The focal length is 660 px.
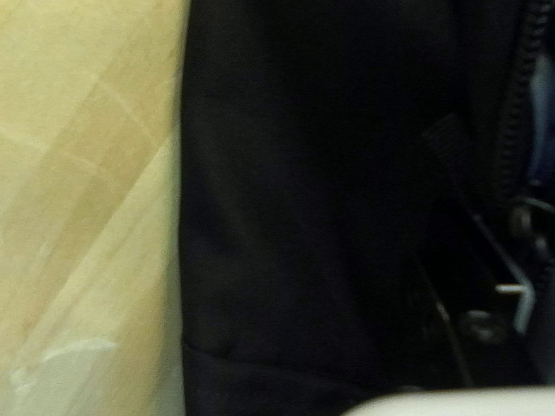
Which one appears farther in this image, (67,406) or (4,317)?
(67,406)

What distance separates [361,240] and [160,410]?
0.316 feet

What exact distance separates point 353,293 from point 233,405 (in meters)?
0.056

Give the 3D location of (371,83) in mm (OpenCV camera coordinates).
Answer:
(27, -36, 197)

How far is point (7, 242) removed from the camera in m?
0.181

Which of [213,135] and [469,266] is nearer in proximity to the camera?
[469,266]

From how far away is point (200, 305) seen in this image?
212 mm

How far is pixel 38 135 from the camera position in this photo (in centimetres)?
17.9

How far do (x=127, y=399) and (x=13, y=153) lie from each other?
0.097m

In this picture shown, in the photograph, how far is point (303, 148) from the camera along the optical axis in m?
0.203

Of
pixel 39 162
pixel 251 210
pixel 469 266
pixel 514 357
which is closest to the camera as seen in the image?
pixel 514 357

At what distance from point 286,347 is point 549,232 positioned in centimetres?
9.7

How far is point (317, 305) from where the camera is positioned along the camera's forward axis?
21.5cm

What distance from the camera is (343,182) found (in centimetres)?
20.6

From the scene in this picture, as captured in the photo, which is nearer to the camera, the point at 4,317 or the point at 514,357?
the point at 514,357

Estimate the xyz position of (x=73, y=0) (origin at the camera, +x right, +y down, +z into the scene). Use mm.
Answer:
(-54, -55, 176)

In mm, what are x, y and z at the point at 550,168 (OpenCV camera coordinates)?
(59, -8, 151)

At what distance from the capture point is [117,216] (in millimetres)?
202

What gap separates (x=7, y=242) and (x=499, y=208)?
12.9 centimetres

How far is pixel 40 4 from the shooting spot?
0.559 ft

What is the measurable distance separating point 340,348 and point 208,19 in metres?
0.112

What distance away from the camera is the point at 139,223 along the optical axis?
0.682 ft

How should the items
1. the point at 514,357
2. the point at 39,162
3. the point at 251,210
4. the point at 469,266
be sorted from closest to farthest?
the point at 514,357
the point at 469,266
the point at 39,162
the point at 251,210
